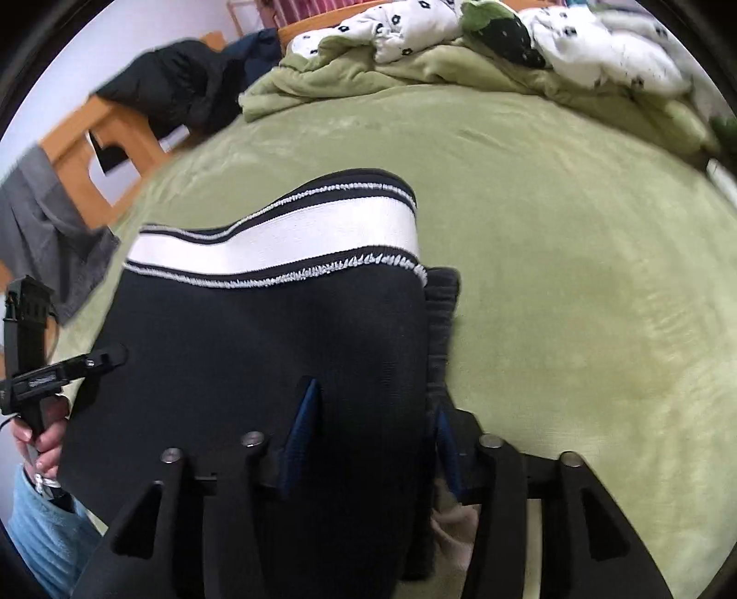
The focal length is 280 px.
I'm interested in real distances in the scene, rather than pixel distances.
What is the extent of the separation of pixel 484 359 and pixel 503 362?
1.1cm

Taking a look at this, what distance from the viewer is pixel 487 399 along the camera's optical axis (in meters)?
0.141

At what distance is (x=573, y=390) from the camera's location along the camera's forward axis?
5.08 inches

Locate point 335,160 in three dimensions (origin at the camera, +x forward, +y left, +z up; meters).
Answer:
(0.317, 0.049, 0.193)

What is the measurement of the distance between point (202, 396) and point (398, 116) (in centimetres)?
43.7

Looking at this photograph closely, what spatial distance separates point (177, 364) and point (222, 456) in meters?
0.114

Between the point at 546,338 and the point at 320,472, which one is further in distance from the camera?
the point at 546,338

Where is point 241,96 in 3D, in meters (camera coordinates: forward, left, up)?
(0.569, 0.378, 0.621)

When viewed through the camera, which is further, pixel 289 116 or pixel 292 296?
pixel 289 116

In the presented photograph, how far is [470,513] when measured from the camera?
0.103 metres

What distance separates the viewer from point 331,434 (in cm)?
10.2

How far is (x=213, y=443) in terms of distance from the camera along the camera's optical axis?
4.76 inches

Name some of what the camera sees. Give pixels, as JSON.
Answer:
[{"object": "grey cloth", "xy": [42, 221]}]

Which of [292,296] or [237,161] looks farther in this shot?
[237,161]

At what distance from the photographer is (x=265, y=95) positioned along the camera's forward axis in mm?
541

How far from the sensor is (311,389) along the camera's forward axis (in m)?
0.100

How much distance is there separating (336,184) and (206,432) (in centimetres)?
15.3

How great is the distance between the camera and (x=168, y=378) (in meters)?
0.141
